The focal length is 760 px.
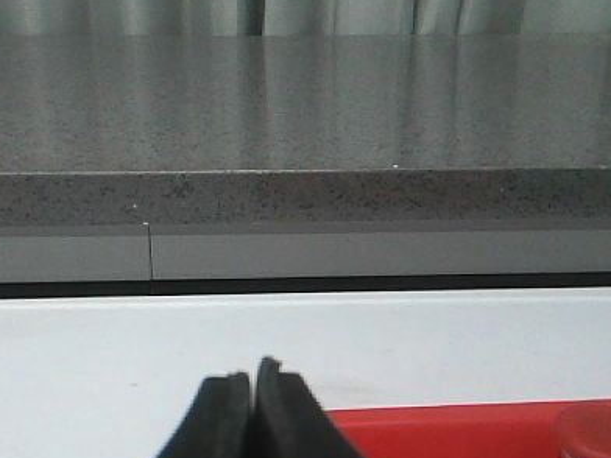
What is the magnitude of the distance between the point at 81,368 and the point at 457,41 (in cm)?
76.5

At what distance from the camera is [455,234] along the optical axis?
0.581m

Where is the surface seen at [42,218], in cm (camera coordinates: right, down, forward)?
(-18.7, -0.7, 53.3)

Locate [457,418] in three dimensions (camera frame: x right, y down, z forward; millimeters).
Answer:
(75, 95, 387)

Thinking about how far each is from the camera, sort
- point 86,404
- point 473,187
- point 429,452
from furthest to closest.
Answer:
point 473,187
point 86,404
point 429,452

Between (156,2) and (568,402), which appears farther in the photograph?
(156,2)

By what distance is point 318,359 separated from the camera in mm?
492

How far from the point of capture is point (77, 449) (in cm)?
40.1

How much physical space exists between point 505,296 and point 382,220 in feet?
0.363

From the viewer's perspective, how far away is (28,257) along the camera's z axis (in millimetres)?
550

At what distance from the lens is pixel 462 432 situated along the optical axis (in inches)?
15.16

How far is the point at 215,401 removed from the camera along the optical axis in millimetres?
108

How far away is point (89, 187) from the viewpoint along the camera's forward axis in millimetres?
526

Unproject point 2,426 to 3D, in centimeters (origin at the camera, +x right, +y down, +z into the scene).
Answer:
(-16.9, 11.0, 41.6)

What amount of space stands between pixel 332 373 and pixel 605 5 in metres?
0.893

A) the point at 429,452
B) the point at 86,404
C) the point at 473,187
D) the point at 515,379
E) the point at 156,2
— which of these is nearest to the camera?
the point at 429,452

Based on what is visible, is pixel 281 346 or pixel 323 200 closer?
pixel 281 346

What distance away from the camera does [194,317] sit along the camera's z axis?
0.536 m

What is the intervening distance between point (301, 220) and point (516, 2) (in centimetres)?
74.3

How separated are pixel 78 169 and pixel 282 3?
0.616 m

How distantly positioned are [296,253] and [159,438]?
0.663ft

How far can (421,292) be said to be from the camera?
0.581m

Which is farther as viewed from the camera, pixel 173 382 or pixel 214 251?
pixel 214 251
